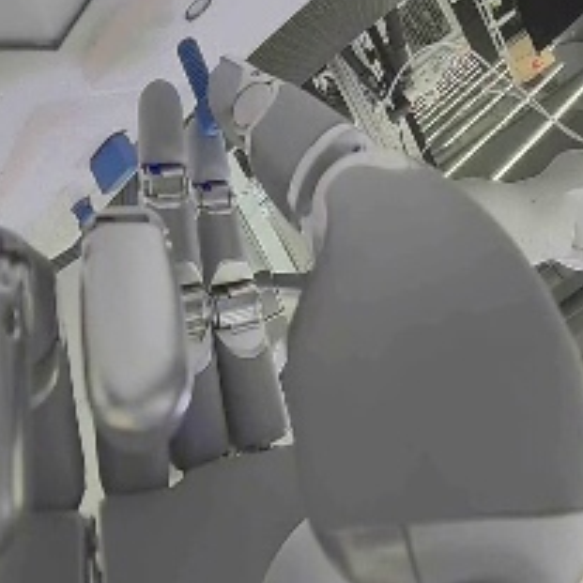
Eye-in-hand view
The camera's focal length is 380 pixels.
**Question:** depth from camera for the point at (x=57, y=91)
Tell me briefly.
**Answer:** About 10.8 centimeters from the camera.

**Question:** Need depth of the point at (x=559, y=198) from the camera. Tell me briefly.
**Answer:** Approximately 36.3 centimeters.

**Question:** How far does the point at (x=164, y=29) lie from the point of view of this shot? Tell me briefly.
**Answer:** Somewhere near 12.3 centimeters.

**Question:** Which is farther from the spot the photo was taken from, the point at (x=567, y=105) or the point at (x=18, y=195)? Tell me briefly.
**Answer:** The point at (x=567, y=105).

**Question:** Distance of the point at (x=223, y=43) from the lens? Tell me briefly.
**Answer:** 17.9 centimeters from the camera.

**Question:** What's the camera depth reading for the point at (x=147, y=66)? Tell me briefly.
**Answer:** About 13.9 centimeters.

